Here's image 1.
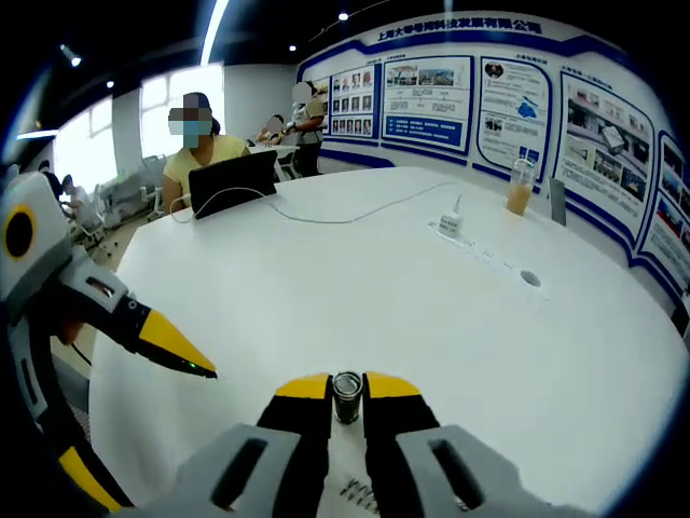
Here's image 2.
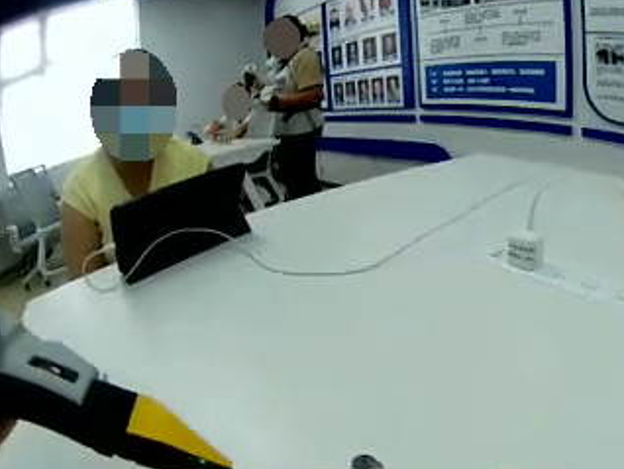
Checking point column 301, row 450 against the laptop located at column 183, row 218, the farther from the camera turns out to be the laptop located at column 183, row 218.
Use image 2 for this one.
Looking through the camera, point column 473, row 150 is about 2560 mm away.
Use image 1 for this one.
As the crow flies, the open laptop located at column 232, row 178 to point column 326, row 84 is 3681 mm.
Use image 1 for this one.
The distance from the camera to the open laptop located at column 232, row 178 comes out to 461 mm.
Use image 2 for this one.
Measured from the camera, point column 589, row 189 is 700 mm away.
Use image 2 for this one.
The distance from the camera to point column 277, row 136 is 2505 mm.
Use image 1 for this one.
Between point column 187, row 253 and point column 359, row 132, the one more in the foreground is point column 187, row 253.
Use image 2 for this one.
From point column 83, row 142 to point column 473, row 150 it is 3791 mm.
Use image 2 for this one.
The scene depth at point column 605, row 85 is 1618 mm.
